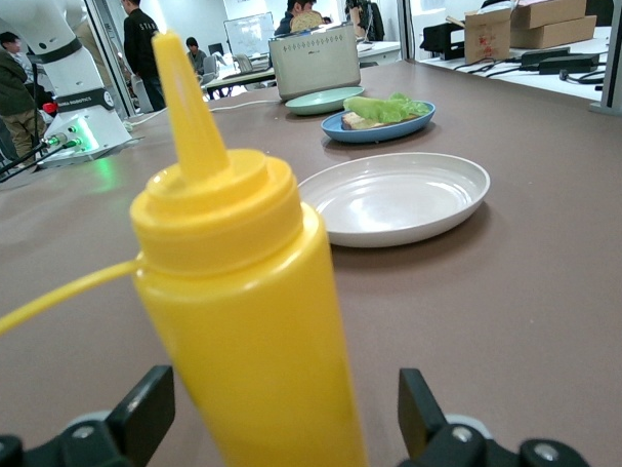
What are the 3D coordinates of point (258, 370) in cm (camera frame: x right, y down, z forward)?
(-1.2, 3.0, 8.8)

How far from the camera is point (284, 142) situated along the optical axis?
74.9 centimetres

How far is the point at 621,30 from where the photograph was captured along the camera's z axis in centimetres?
49.8

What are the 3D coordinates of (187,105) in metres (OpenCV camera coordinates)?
(-0.025, -0.026, 0.079)

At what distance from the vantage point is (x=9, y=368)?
0.287 m

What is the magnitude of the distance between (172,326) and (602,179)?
0.435 metres

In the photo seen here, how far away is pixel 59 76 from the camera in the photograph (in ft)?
3.081

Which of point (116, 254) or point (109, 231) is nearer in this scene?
point (116, 254)

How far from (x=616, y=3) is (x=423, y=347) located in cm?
55.4

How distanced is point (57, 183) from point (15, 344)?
0.579 metres

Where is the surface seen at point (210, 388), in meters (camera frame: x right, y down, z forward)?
(-0.023, 0.036, 0.091)

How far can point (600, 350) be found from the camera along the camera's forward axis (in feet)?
0.674

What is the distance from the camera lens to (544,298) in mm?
248

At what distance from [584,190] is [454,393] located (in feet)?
0.898

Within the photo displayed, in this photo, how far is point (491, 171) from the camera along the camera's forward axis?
1.460 ft

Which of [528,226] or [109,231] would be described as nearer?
[528,226]

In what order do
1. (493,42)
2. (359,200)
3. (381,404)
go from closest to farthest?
(381,404)
(359,200)
(493,42)

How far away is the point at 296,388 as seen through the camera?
9.5 cm

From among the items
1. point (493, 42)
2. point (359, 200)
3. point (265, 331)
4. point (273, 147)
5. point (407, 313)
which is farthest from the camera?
point (493, 42)

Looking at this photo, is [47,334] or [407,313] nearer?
[407,313]

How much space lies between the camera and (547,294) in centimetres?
25.1

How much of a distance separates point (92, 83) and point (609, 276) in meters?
1.102

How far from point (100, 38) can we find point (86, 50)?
2.226 ft
